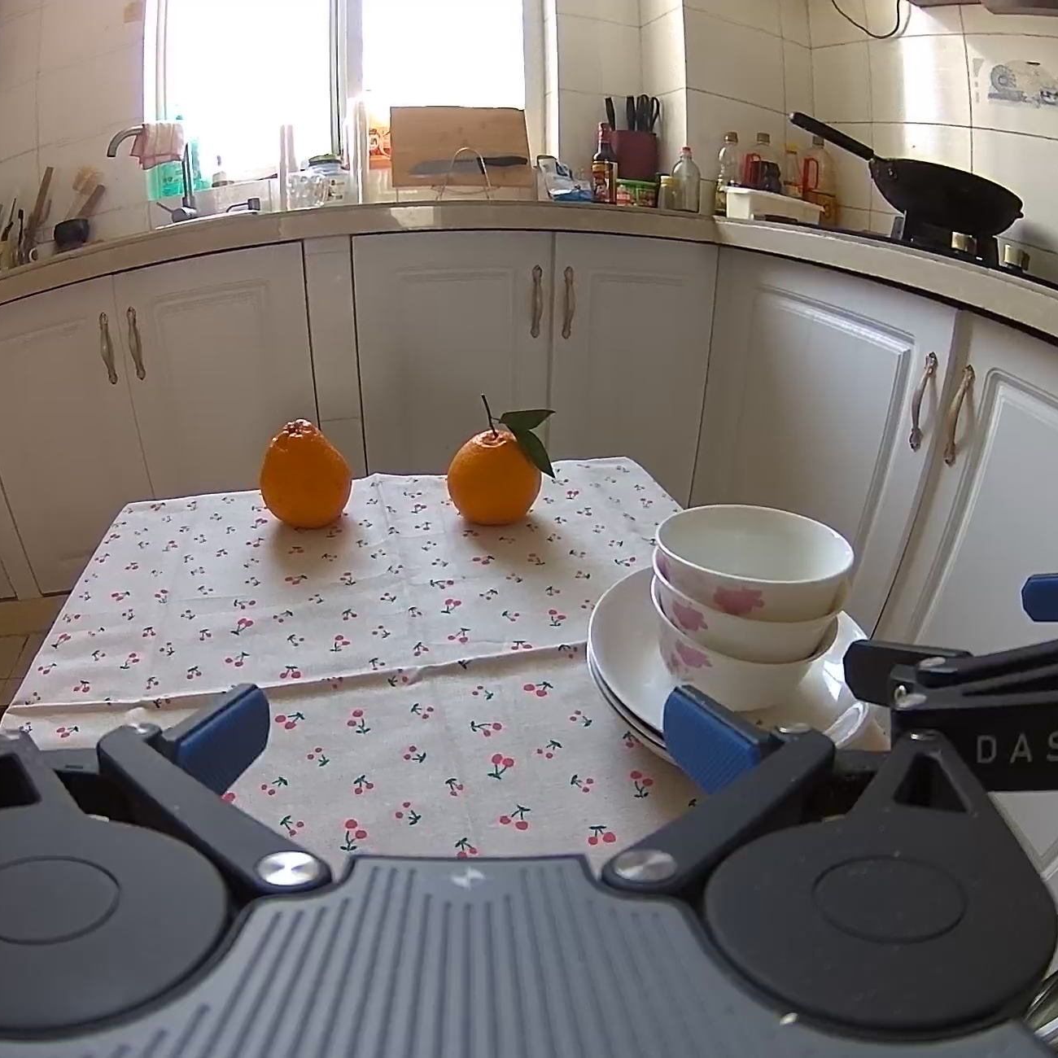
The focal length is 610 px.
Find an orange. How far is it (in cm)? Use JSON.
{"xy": [303, 472], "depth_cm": 50.4}
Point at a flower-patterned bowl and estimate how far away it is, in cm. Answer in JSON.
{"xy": [738, 684], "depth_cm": 28.2}
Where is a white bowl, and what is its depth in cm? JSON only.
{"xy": [760, 563], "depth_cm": 32.9}
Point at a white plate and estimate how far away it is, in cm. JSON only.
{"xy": [629, 666], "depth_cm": 35.9}
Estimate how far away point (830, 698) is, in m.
0.309
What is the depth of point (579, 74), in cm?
127.5
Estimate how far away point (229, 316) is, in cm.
101.8
